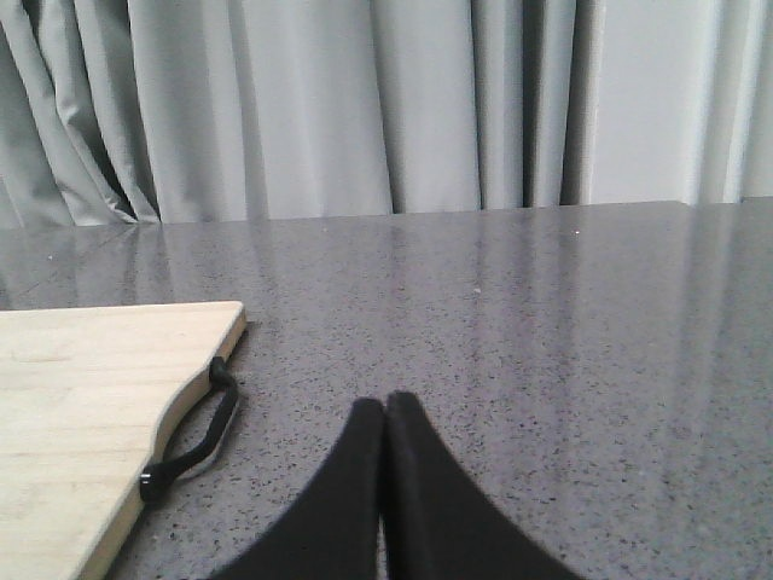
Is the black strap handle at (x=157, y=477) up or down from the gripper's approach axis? down
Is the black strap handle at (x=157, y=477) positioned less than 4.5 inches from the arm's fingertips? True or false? false
